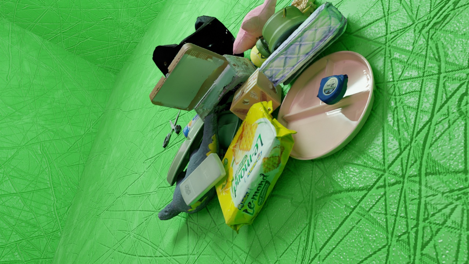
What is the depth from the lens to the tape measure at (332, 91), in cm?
60.4
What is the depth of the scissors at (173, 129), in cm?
133.7
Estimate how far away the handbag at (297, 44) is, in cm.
72.6
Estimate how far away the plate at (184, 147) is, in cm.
96.7
